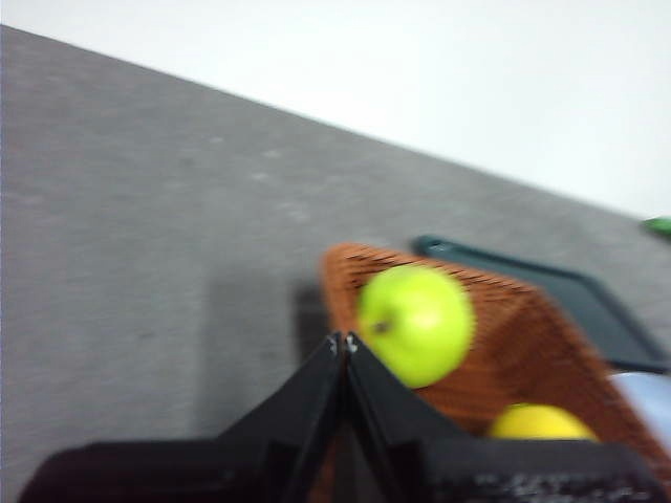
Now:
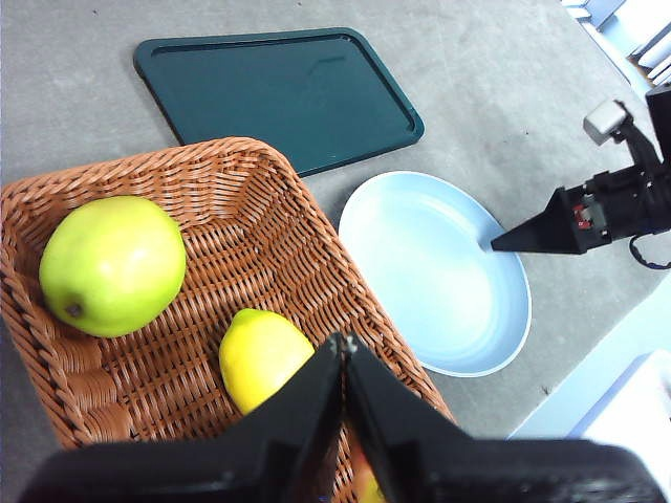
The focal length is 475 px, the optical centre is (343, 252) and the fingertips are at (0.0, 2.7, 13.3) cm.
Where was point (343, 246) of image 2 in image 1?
[616, 386]
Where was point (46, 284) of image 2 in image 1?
[366, 298]
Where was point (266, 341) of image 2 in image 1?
[550, 426]
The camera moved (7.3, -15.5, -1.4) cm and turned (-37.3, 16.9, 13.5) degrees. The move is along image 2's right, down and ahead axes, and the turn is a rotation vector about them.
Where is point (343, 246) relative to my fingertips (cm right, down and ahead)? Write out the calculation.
In image 1: (616, 386)
Lens distortion: small
With the camera's turn undone = (616, 386) rotated by (37.3, -16.9, -13.5) degrees = (447, 17)
Disparity in y = 17 - 246 = -229 px
Pixels from centre = 17 - 252 = -235 px
Depth = (focal length · move down - pixels from centre · move ahead) / disparity = (475 · (-15.5) - (-235) · (-1.4)) / (-229) = (-7362.5 - 329) / (-229) = -7691.5 / (-229) = 33.6 cm
Right of the camera = (x - centre x) · depth / focal length = (343 - 343) · 33.6 / 475 = 0.0 cm
Down from the camera = (y - centre y) · depth / focal length = (246 - 252) · 33.6 / 475 = -0.4 cm
Offset = (right, down, depth) - fingertips = (0.0, -0.4, 33.6) - (0.0, 2.7, 13.3) = (0.0, -3.1, 20.3) cm
Is that point where the fingertips would close? no
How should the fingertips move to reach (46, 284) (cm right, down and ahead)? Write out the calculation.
In image 1: (366, 298)
Lens distortion: small
With the camera's turn undone = (366, 298) rotated by (37.3, -16.9, -13.5) degrees = (180, -34)
Disparity in y = -34 - 284 = -318 px
Pixels from centre = -34 - 252 = -286 px
Depth = (focal length · move down - pixels from centre · move ahead) / disparity = (475 · (-15.5) - (-286) · (-1.4)) / (-318) = (-7362.5 - 400.4) / (-318) = -7762.9 / (-318) = 24.4 cm
Right of the camera ≈ -15.1 cm
Down from the camera ≈ 1.6 cm
Offset = (right, down, depth) - fingertips = (-15.1, 1.6, 24.4) - (0.0, 2.7, 13.3) = (-15.1, -1.1, 11.1) cm
Is that point where the fingertips would close? no
